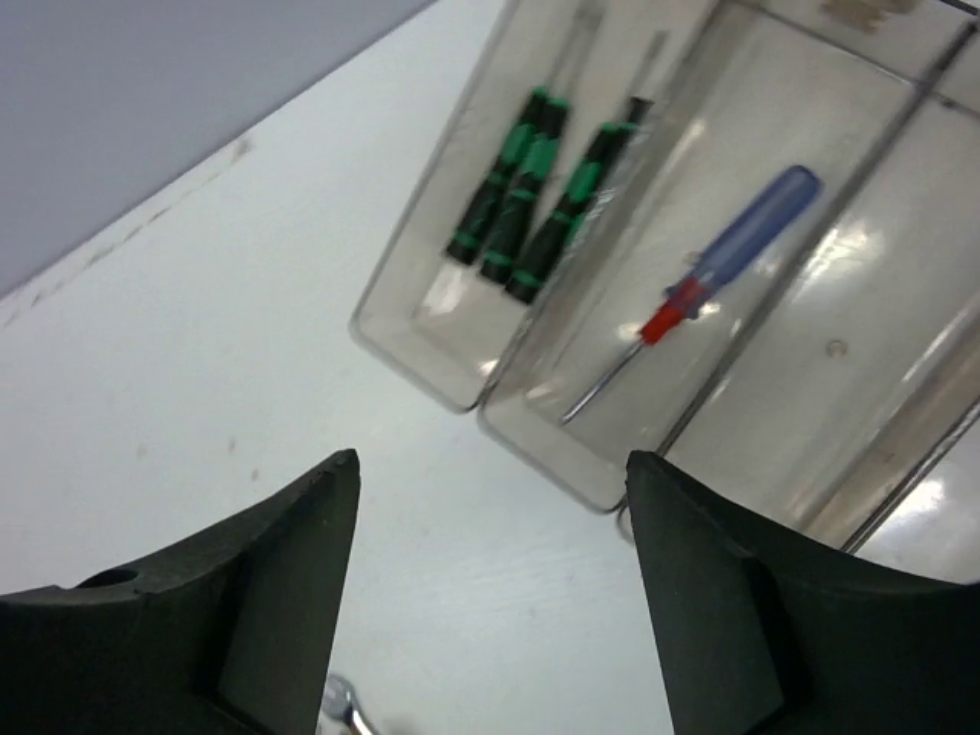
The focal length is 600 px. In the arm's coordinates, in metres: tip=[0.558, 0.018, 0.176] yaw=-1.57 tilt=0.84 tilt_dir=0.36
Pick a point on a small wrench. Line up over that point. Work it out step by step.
Small wrench: pixel (339, 705)
Spot straight below the gripper: (619, 392)
Gap right in the picture ≈ -0.190 m
Gap up in the picture ≈ -0.219 m
Picture right, in the arm's axes = (cos(yaw), sin(yaw)) = (cos(-1.57), sin(-1.57)) = (0.001, -1.000)
Picture up, in the arm's axes = (-sin(yaw), cos(yaw)) = (1.000, 0.001)
Move = gap right · picture right + gap up · picture up = -0.190 · (0.001, -1.000) + (-0.219) · (1.000, 0.001) = (-0.219, 0.190) m
Goal = tip + move = (0.558, 0.018) + (-0.219, 0.190) = (0.339, 0.208) m
Length of the move = √((-0.219)² + 0.190²) = 0.290 m
Lined up before the move (within 0.02 m)? 0.290 ≥ 0.02, so no
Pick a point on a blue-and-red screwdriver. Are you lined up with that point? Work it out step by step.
Blue-and-red screwdriver: pixel (793, 190)
Spot straight below the gripper: (619, 392)
Gap right in the picture ≈ 0.081 m
Gap up in the picture ≈ 0.095 m
Picture right, in the arm's axes = (cos(yaw), sin(yaw)) = (cos(-1.57), sin(-1.57)) = (0.001, -1.000)
Picture up, in the arm's axes = (-sin(yaw), cos(yaw)) = (1.000, 0.001)
Move = gap right · picture right + gap up · picture up = 0.081 · (0.001, -1.000) + 0.095 · (1.000, 0.001) = (0.095, -0.081) m
Goal = tip + move = (0.558, 0.018) + (0.095, -0.081) = (0.653, -0.063) m
Length of the move = √(0.095² + (-0.081)²) = 0.125 m
Lined up (within 0.02 m)? 0.125 ≥ 0.02, so no
